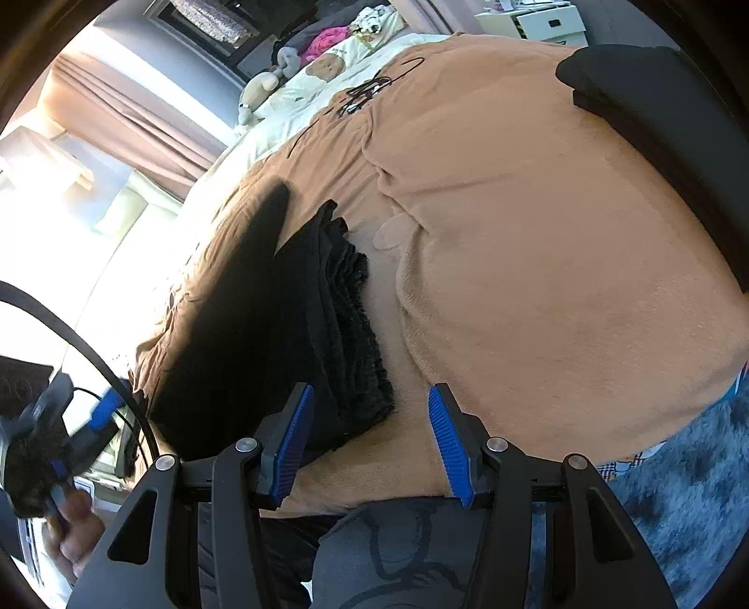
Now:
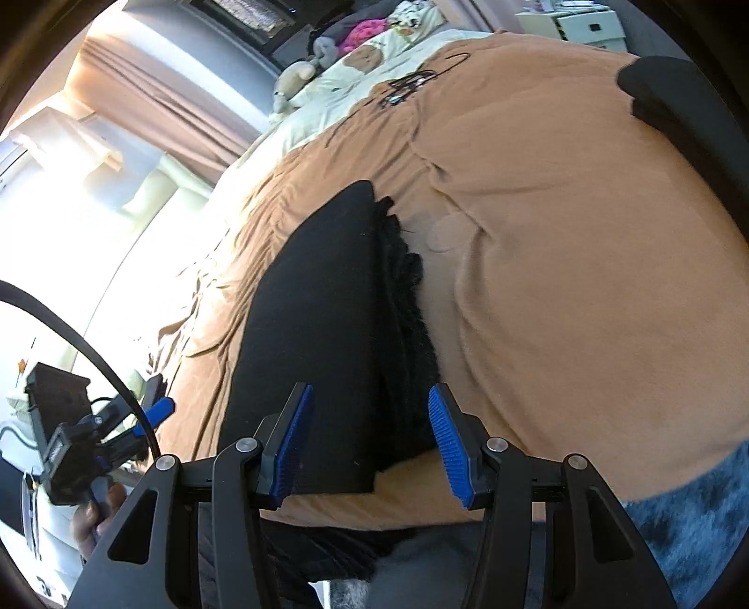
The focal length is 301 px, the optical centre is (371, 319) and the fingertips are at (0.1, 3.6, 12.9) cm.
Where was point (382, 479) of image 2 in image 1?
[335, 459]
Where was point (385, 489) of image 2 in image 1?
[339, 470]
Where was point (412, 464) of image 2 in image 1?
[362, 444]
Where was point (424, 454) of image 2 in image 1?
[372, 433]
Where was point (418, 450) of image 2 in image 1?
[366, 429]
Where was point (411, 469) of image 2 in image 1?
[362, 449]
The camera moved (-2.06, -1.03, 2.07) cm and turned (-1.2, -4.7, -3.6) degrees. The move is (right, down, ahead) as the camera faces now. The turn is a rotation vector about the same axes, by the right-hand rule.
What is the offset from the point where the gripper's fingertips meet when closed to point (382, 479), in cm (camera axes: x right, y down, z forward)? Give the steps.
Same point in image 1: (335, 459)
Lens distortion: too large to triangulate
Depth ≈ 18.4 cm
Right of the camera ≈ 0.7 cm
Down from the camera ≈ 10.8 cm
From the fingertips = (right, down, depth) - fingertips = (0.7, 10.8, 18.4) - (0.1, 3.6, 12.9) = (0.6, 7.2, 5.5) cm
If I closed now, would that point be between the fingertips? no
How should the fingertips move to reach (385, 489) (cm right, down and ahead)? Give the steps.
Same point in image 1: (339, 470)
Lens distortion: too large to triangulate
Depth ≈ 18.0 cm
Right of the camera ≈ 0.9 cm
Down from the camera ≈ 11.5 cm
From the fingertips = (right, down, depth) - fingertips = (0.9, 11.5, 18.0) - (0.1, 3.6, 12.9) = (0.8, 7.9, 5.1) cm
If I closed now, would that point be between the fingertips? no
